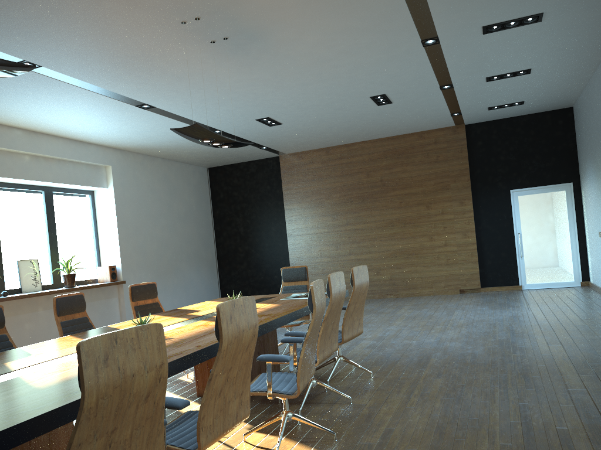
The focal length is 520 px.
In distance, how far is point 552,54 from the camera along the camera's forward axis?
7.25 metres

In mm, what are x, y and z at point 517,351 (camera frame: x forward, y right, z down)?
(5696, 2376, 1122)

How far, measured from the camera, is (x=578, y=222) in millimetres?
10738

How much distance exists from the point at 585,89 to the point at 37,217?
392 inches

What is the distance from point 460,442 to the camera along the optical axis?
3369 mm

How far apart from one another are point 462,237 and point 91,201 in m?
7.87

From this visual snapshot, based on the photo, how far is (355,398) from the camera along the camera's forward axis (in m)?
4.54

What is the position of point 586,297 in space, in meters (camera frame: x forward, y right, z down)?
(9.18, 5.05, 0.86)

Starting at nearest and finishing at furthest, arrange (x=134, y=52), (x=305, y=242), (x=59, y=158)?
1. (x=134, y=52)
2. (x=59, y=158)
3. (x=305, y=242)

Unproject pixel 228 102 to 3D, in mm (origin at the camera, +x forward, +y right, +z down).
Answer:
(8064, -1124, -2271)

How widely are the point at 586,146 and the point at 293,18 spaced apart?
6920mm

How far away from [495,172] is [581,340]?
6099 millimetres

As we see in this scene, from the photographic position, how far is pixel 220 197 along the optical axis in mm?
13671

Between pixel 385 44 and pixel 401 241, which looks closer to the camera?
pixel 385 44

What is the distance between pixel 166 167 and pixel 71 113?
4239 millimetres

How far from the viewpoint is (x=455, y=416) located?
3.85m

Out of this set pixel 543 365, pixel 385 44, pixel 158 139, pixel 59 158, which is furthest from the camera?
pixel 158 139

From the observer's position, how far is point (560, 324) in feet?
22.7

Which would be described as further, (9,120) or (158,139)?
(158,139)

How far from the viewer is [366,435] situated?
366 centimetres

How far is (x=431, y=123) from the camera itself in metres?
11.0

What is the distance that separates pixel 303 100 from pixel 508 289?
6226mm

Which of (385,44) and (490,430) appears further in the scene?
(385,44)
